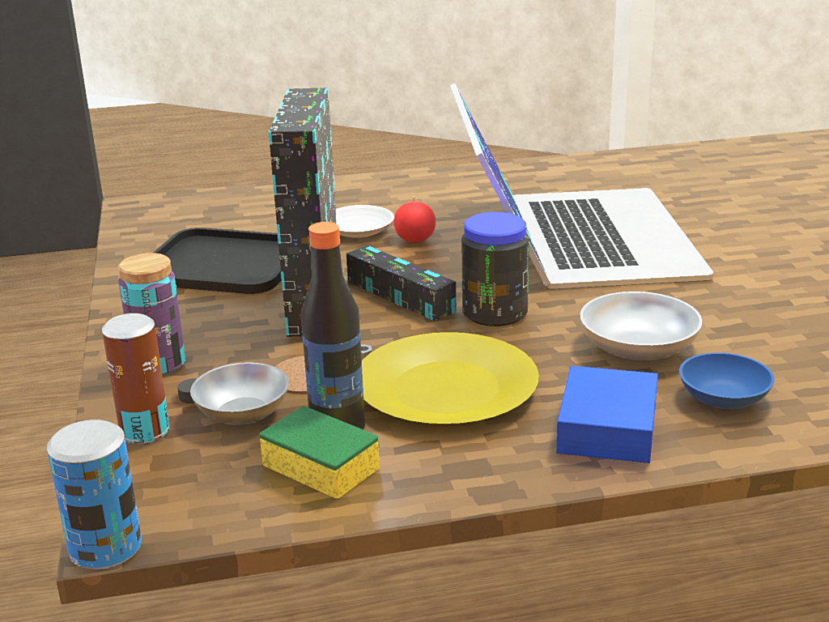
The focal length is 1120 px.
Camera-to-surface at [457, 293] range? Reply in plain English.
The surface at [457, 293] lies at roughly 4.9 feet from the camera.

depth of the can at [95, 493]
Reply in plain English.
The distance between the lens and the can at [95, 493] is 3.2 feet.

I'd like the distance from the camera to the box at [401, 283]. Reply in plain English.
From where the picture was taken, the box at [401, 283] is about 4.8 feet away.

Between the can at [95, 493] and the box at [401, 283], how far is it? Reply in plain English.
The vector from the box at [401, 283] to the can at [95, 493] has a length of 1.9 feet.

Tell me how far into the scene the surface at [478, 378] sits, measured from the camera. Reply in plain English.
The surface at [478, 378] has a depth from the camera of 4.2 feet.

